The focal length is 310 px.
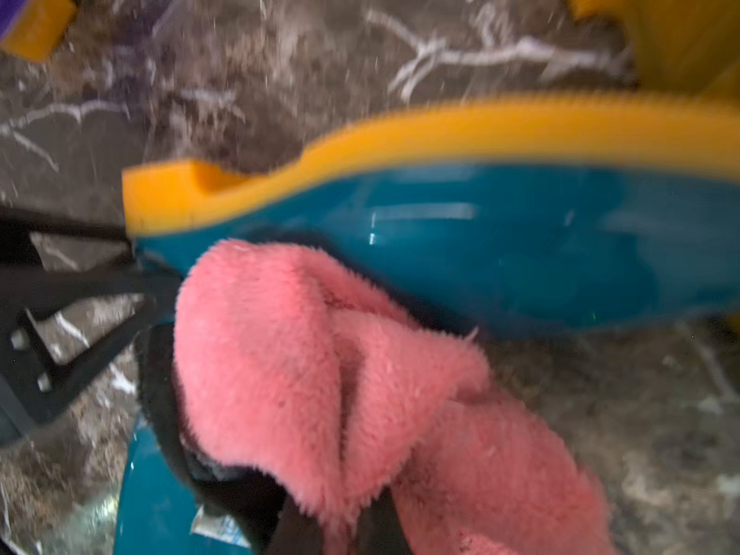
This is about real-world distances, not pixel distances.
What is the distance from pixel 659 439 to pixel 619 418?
0.014m

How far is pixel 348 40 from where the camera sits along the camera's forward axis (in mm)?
174

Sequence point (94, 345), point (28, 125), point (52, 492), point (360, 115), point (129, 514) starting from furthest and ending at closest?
point (28, 125) > point (52, 492) > point (129, 514) > point (360, 115) > point (94, 345)

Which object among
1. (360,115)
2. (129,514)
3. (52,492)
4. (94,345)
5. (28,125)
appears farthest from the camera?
(28,125)

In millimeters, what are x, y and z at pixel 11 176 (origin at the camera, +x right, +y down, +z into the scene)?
(-321, -84, 246)

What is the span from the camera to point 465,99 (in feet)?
0.519

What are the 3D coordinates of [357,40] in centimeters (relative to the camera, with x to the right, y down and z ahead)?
(-0.8, -12.4, 17.3)

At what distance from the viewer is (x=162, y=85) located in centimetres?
20.7

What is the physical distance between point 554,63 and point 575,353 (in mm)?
121

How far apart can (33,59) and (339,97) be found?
29.1 centimetres

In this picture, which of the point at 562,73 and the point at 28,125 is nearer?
the point at 562,73

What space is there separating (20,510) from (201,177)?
12.46 inches

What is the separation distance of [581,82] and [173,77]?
244mm

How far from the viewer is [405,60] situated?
0.166 metres

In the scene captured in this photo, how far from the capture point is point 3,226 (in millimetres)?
143

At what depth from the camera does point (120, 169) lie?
213mm

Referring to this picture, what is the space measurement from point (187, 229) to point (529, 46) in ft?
0.579

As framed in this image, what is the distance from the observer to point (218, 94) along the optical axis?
194 mm

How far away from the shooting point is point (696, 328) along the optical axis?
0.440ft

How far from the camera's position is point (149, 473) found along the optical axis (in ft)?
0.616

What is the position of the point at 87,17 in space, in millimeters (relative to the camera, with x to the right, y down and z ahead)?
(-233, -200, 231)

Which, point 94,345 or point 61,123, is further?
point 61,123
